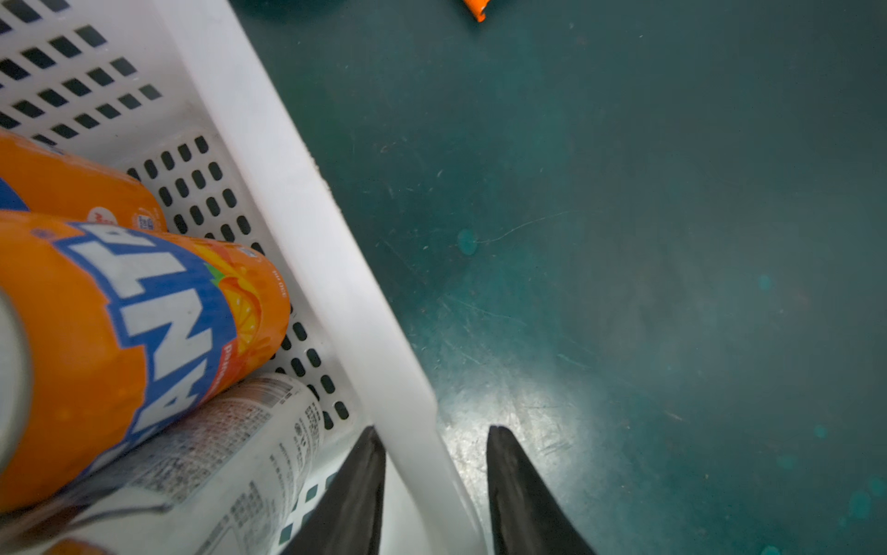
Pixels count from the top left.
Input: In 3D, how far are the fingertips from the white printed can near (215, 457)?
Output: About 7.4 cm
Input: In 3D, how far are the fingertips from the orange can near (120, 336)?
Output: About 9.0 cm
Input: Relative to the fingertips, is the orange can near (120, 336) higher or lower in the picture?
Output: Higher
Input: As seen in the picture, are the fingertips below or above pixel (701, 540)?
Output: Above
